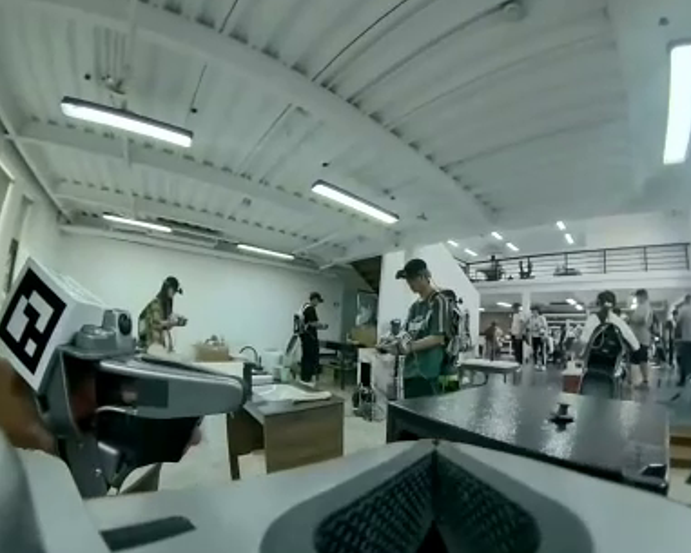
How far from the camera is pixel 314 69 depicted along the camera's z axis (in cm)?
178.9

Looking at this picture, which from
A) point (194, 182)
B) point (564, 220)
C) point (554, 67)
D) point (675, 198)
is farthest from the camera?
point (194, 182)

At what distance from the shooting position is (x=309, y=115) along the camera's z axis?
2274mm

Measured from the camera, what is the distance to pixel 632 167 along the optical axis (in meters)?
1.638

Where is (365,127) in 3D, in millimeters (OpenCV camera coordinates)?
(110, -1221, 2197)

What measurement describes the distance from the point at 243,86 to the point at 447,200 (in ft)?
8.043

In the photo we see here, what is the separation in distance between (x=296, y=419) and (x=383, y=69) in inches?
86.29

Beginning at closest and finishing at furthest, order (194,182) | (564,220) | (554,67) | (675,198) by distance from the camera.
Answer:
(554,67) → (675,198) → (564,220) → (194,182)

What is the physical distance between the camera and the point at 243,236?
5.456m

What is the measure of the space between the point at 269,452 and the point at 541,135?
2904mm

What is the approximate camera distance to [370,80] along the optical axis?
5.920 ft

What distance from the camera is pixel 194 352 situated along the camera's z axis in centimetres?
534.5

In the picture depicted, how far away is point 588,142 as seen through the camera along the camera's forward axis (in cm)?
165.3

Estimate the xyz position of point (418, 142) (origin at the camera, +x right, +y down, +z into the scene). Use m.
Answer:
(0.595, -1.238, 2.367)

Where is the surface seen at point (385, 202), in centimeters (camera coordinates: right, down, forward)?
(50.0, -99.8, 366.1)

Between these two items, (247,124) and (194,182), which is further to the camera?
(194,182)

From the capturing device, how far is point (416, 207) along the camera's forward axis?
3.620m

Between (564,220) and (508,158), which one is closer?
(508,158)

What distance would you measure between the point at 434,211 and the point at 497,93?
206.7 cm

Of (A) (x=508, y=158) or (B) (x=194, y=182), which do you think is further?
(B) (x=194, y=182)

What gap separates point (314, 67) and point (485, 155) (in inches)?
64.15

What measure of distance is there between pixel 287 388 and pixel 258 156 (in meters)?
2.402

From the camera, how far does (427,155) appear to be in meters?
2.528
